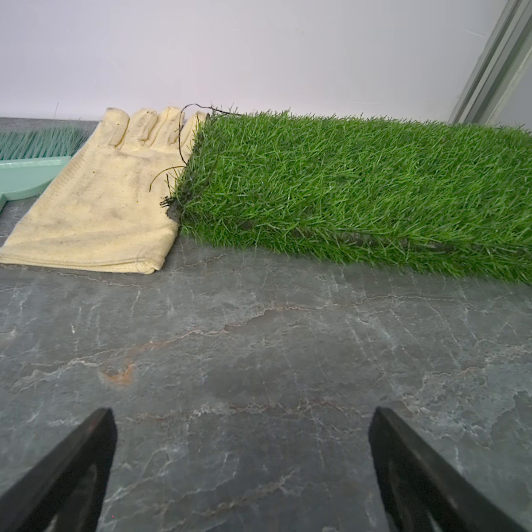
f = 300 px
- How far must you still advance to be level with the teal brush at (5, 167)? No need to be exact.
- It's 27 centimetres.
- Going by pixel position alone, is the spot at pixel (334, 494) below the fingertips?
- Yes.
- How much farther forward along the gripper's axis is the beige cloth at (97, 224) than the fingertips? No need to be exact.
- Still 18 centimetres.
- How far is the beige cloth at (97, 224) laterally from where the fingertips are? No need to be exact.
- Maybe 12 centimetres to the left.
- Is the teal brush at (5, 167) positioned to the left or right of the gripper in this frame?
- Left, as far as I can tell.
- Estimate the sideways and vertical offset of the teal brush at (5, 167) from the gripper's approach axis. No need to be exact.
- You'd move 26 centimetres to the left and 3 centimetres up.
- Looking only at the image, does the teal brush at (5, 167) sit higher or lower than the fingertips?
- The teal brush at (5, 167) is higher in the image.
